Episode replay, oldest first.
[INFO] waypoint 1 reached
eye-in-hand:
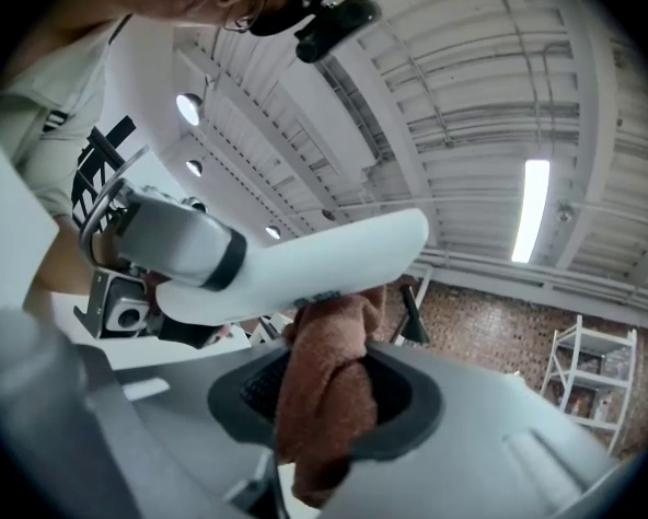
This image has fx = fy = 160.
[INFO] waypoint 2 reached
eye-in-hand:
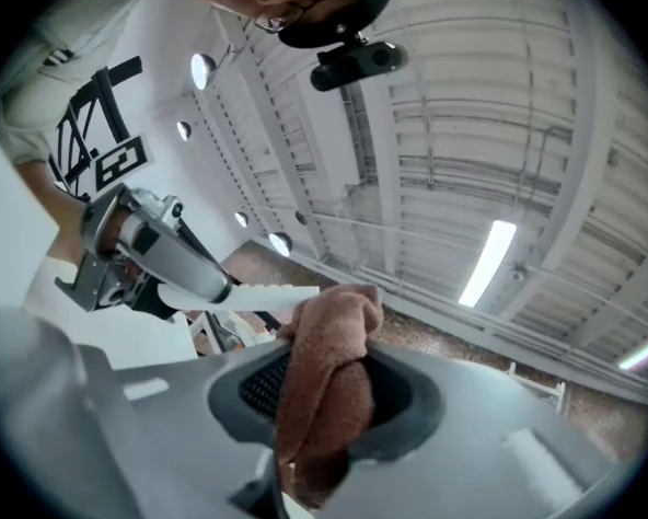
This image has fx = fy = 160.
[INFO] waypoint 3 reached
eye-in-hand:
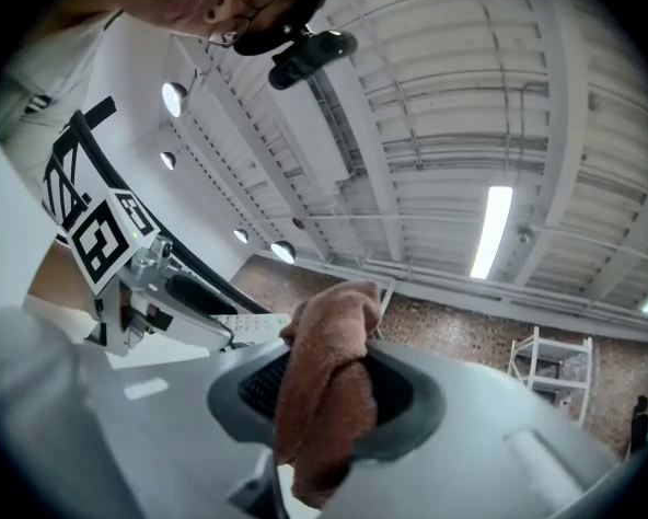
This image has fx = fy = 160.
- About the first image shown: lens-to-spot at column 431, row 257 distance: 238 centimeters
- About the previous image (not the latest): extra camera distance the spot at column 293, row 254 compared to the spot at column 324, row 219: 120 centimeters
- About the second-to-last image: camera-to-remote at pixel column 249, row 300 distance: 12 centimeters
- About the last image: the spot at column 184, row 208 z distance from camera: 429 centimeters
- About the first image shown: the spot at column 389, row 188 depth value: 226 centimeters
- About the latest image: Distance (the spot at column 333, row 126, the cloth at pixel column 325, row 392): 223 centimeters
